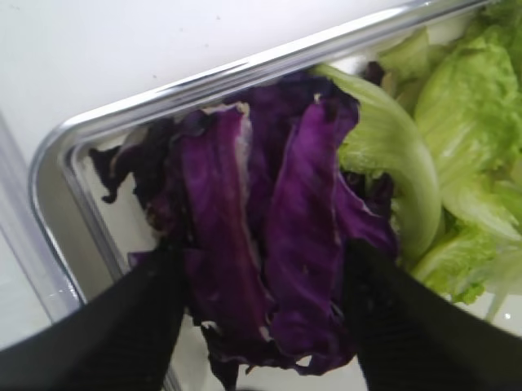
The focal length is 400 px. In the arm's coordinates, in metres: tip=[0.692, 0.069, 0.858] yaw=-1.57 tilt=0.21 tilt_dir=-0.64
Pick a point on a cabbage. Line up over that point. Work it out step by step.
Cabbage: at (268, 243)
Where the gripper would land: (255, 238)
Gap right in the picture ~ 0.005 m
Gap up in the picture ~ -0.002 m
Picture right, in the arm's axes = (cos(yaw), sin(yaw)) = (cos(-1.57), sin(-1.57)) = (0.001, -1.000)
Picture up, in the arm's axes = (-sin(yaw), cos(yaw)) = (1.000, 0.001)
Move = gap right * picture right + gap up * picture up = 0.005 * (0.001, -1.000) + (-0.002) * (1.000, 0.001) = (-0.002, -0.005) m
Target = tip + move = (0.692, 0.069) + (-0.002, -0.005) = (0.690, 0.064) m
Length of the move = sqrt((-0.002)**2 + (-0.005)**2) = 0.005 m
Lined up before moving (within 0.02 m)? 0.005 < 0.02, so yes
